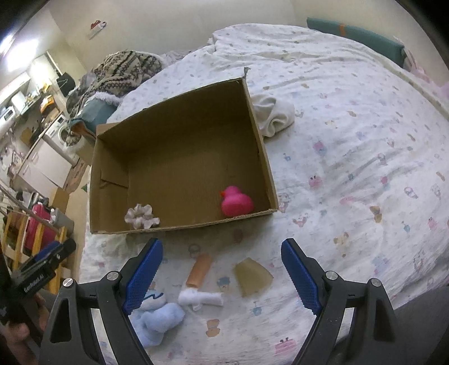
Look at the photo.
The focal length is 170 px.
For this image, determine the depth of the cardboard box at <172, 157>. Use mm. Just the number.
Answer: 317
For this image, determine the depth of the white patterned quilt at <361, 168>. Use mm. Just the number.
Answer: 221
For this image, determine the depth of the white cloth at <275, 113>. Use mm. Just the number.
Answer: 280
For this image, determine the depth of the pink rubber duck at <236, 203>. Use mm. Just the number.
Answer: 235
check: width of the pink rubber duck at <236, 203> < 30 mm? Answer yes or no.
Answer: no
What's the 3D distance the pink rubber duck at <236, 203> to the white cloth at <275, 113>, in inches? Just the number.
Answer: 7.2
